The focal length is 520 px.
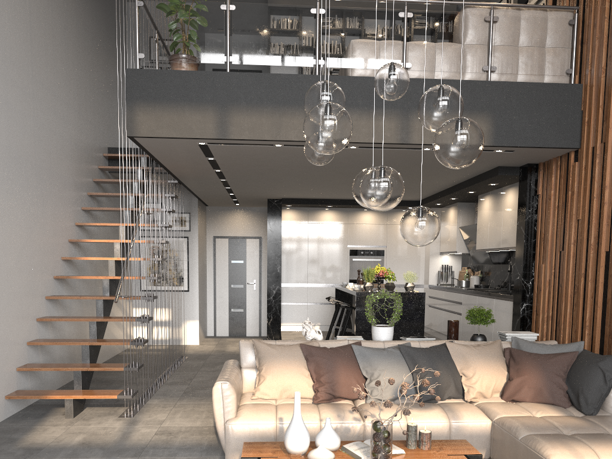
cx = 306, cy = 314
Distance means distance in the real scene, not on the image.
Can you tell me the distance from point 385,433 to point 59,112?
562 centimetres

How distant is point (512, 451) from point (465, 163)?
2.12m

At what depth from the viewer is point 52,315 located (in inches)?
237

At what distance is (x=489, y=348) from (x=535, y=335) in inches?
31.3

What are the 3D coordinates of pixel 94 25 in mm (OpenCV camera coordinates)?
(-2985, -4078, 7390)

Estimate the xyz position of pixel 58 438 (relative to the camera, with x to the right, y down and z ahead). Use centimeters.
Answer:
(-210, 105, 444)

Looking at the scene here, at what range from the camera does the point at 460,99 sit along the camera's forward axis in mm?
2709

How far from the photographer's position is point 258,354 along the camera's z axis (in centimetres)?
445

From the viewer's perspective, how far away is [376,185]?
269 cm

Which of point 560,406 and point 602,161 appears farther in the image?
point 602,161

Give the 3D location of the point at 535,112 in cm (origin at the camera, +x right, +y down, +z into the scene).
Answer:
(220, -194, 502)

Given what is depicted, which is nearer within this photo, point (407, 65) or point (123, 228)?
point (407, 65)

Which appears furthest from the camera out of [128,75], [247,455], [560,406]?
[128,75]

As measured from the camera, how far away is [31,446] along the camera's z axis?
13.9 feet

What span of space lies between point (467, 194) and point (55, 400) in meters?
6.11

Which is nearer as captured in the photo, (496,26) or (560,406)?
(560,406)

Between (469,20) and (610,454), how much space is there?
407cm

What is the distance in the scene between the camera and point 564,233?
17.6 feet

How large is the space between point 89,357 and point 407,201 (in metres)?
6.11

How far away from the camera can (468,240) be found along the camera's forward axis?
8.47 meters

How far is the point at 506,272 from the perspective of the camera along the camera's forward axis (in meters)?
7.78

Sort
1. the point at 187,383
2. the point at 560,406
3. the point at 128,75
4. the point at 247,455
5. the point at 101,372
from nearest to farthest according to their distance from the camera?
1. the point at 247,455
2. the point at 560,406
3. the point at 128,75
4. the point at 187,383
5. the point at 101,372

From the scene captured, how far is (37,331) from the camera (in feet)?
18.5
